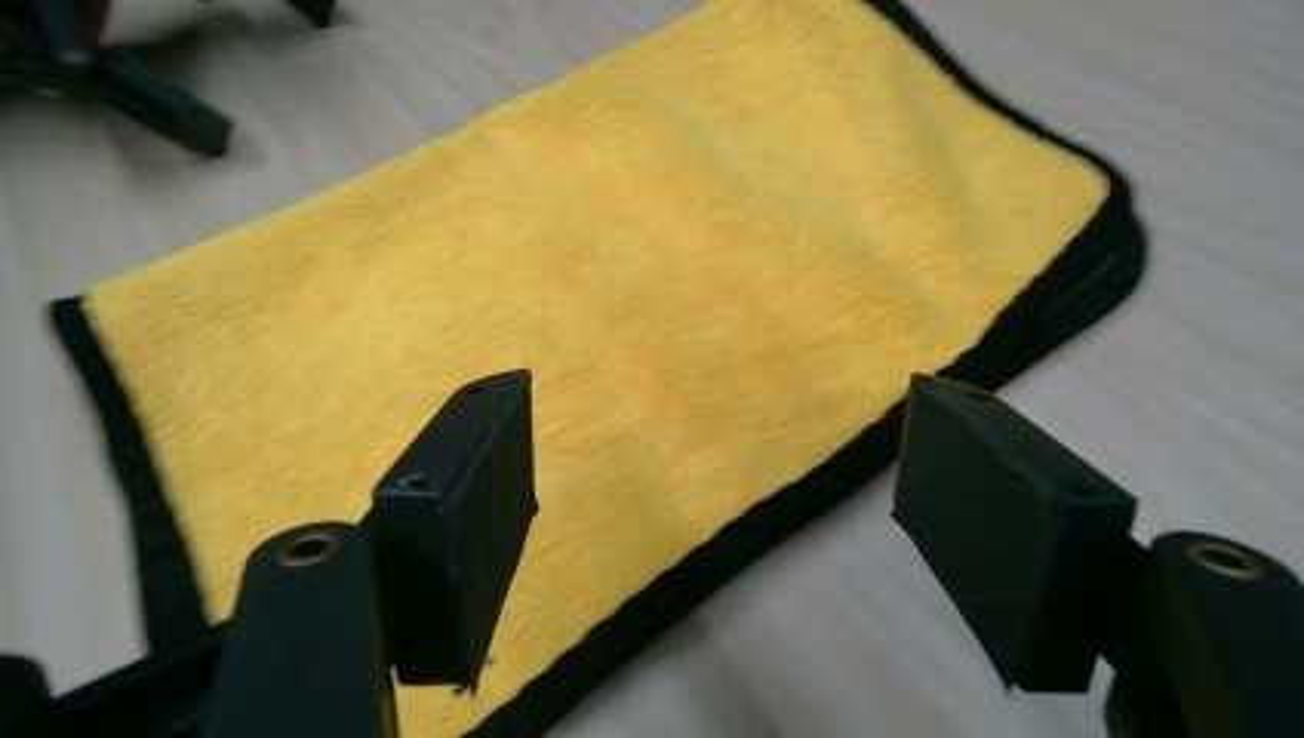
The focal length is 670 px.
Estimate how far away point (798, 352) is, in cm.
18.8
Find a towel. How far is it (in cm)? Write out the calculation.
Location: (616, 290)
Edge pixels: (141, 592), (1087, 153)
Size in the image = sqrt((1087 - 141)^2 + (592 - 153)^2) = 1043 px
Real size ≈ 31.4 cm
Distance = focal length * real size / size in the image = 670 * 31.4 / 1043 = 20.2 cm
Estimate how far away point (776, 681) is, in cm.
14.8
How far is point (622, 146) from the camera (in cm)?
23.4
